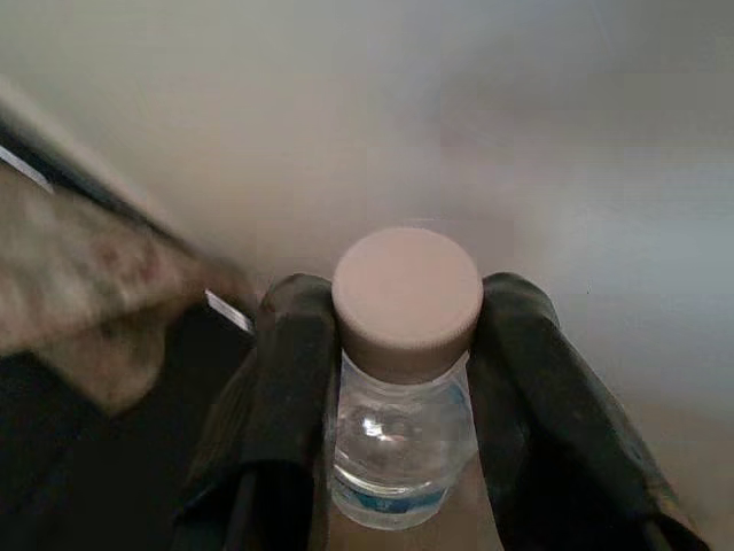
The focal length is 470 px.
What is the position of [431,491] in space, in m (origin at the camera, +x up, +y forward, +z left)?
(-0.057, 0.121, -0.016)

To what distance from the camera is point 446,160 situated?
207 mm

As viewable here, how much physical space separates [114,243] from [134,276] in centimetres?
4.5

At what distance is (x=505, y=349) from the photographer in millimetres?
73

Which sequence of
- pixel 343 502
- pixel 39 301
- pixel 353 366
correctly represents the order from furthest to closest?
1. pixel 39 301
2. pixel 343 502
3. pixel 353 366

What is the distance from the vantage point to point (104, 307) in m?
0.528

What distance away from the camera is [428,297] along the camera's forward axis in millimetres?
84

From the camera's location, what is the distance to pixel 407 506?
0.404 feet

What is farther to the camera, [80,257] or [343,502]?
[80,257]

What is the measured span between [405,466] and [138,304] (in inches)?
20.52

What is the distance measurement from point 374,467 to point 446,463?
18 mm

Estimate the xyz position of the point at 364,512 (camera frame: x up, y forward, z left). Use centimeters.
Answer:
(-6.5, 12.5, 0.2)

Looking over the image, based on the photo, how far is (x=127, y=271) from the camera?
21.60 inches

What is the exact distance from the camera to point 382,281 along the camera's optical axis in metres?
0.086

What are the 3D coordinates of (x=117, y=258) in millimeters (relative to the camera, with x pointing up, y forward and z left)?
(17, 546, 299)

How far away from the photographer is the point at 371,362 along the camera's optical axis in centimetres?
8.6

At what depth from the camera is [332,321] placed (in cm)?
8.4

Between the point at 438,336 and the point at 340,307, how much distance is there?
18 millimetres

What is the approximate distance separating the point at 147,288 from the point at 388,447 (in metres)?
0.521

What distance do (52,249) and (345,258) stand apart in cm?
53.7

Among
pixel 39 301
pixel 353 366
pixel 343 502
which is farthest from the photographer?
pixel 39 301
